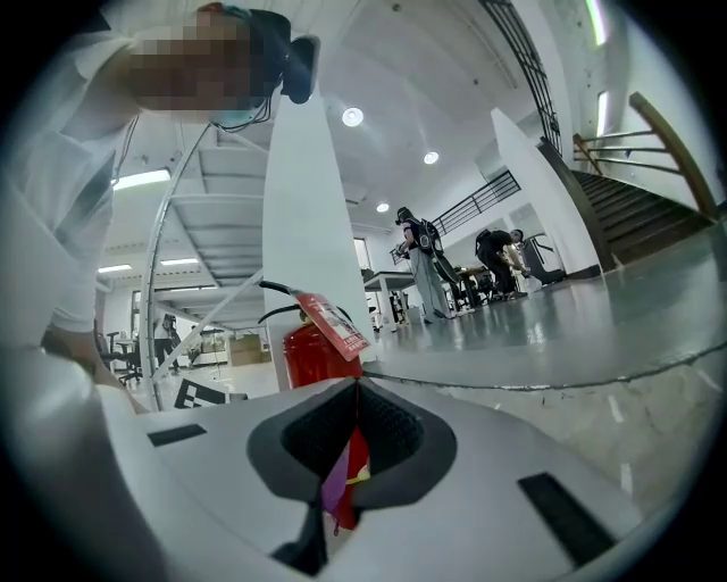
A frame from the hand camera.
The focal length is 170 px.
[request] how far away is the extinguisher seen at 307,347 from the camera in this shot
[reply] It's about 23.5 centimetres away.
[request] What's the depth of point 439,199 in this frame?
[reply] Roughly 572.1 centimetres from the viewpoint.
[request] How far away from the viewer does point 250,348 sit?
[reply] It's 183.4 centimetres away.
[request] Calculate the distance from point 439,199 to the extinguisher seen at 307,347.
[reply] It's about 725.1 centimetres.
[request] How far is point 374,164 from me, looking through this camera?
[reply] I'd say 480.6 centimetres.
